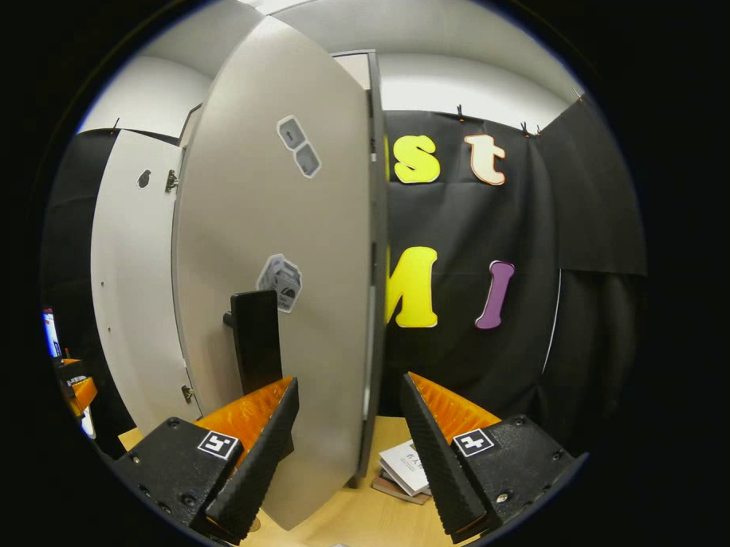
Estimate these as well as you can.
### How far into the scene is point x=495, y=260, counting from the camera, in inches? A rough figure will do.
Roughly 33in

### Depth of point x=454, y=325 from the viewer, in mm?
Roughly 863mm

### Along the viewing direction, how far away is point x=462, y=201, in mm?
Roughly 831mm

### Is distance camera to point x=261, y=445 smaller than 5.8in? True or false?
True

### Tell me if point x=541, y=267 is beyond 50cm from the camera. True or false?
True

